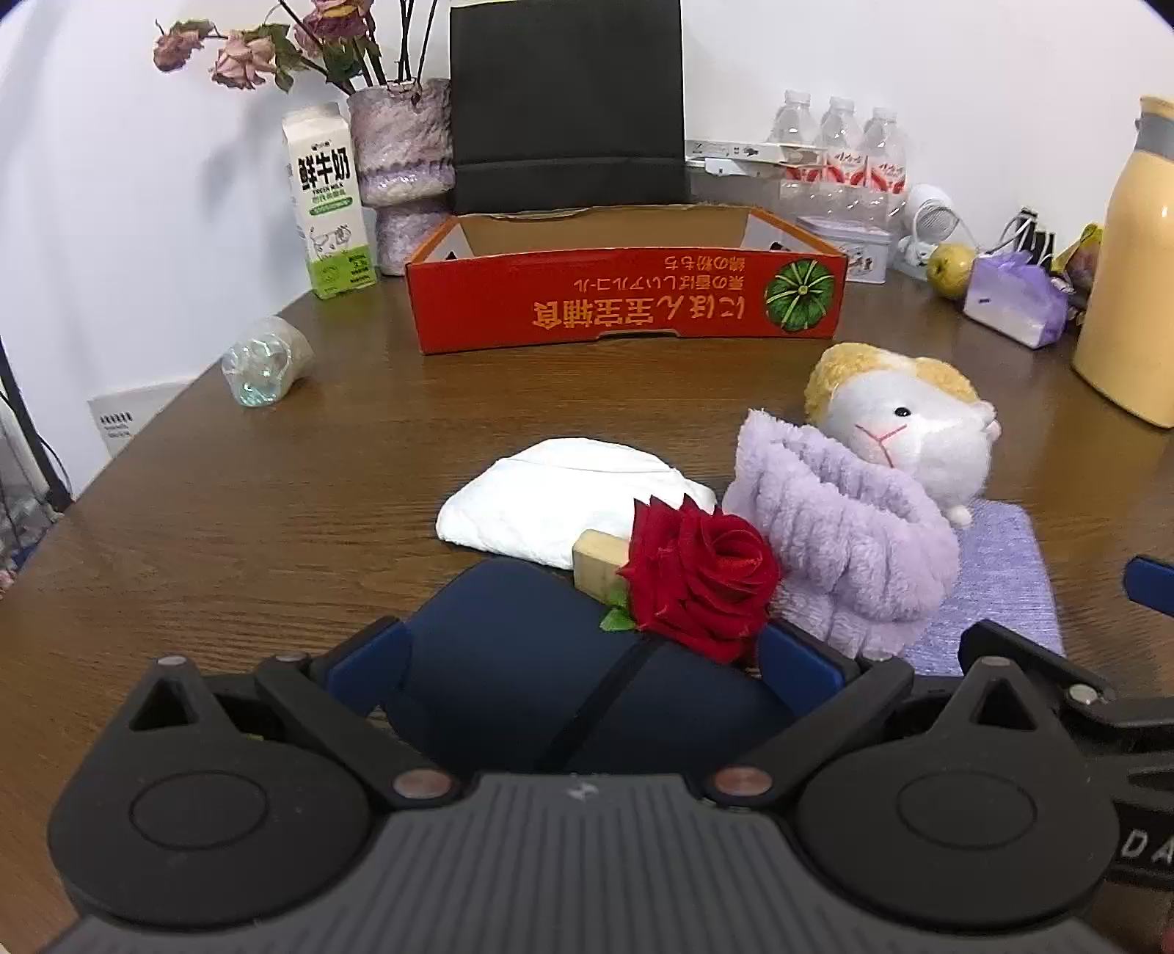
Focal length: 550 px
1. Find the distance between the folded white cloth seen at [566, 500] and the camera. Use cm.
22.5 cm
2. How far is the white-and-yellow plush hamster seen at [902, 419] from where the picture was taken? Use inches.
6.9 in
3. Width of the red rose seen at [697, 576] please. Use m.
0.047 m
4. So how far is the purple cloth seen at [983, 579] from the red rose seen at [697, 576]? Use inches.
5.5 in
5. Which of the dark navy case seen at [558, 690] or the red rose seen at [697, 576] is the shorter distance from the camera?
the dark navy case
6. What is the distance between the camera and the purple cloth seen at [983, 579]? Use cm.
18.5 cm
